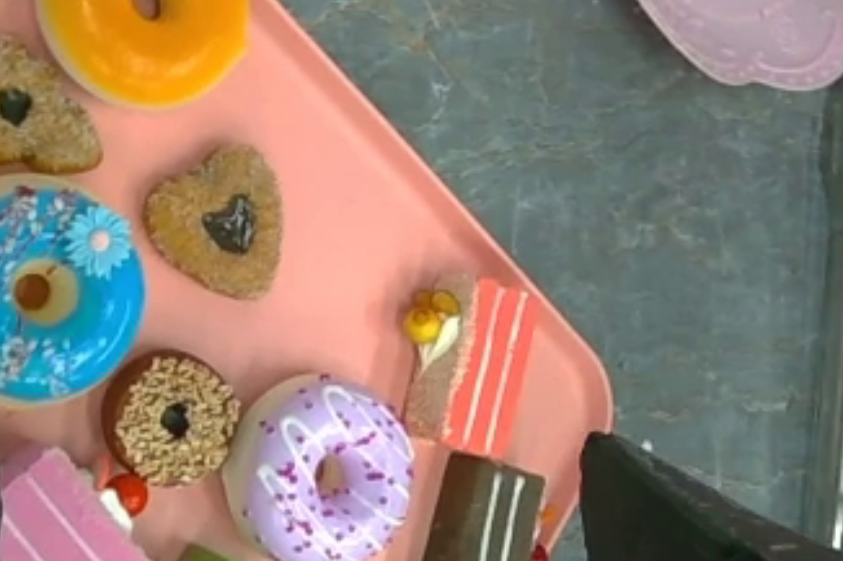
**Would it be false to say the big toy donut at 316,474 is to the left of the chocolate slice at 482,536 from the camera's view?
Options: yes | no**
no

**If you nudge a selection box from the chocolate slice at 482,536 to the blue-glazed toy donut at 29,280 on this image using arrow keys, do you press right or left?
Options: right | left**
left

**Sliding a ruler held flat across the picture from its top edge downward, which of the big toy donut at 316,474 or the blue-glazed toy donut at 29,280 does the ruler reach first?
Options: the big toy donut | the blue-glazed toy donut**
the blue-glazed toy donut

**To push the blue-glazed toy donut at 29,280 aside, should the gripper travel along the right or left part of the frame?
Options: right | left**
left

